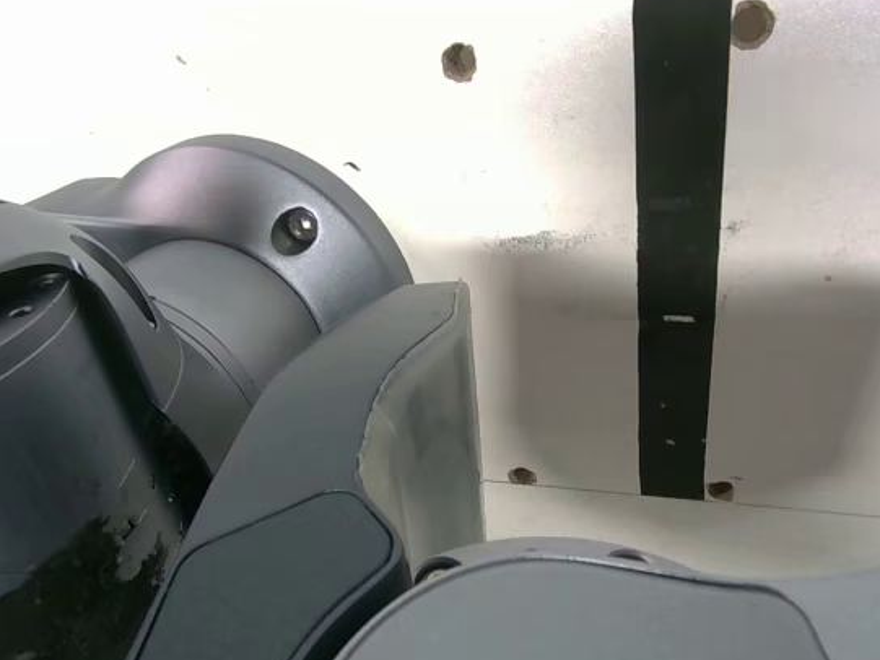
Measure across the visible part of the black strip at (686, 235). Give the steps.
Actual span ≈ 2.0 cm
Endpoints: (638, 233), (719, 238)
Apparent span = √((719 - 638)² + (238 - 233)²) = 81 px
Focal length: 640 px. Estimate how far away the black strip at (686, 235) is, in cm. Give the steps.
Depth = focal length × actual span / apparent span = 640 × 2.0 / 81 = 15.8 cm
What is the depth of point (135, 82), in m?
0.175
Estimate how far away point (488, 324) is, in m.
0.189
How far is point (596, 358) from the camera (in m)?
0.186
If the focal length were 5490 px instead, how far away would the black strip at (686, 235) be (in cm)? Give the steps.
Depth = focal length × actual span / apparent span = 5490 × 2.0 / 81 = 135.6 cm
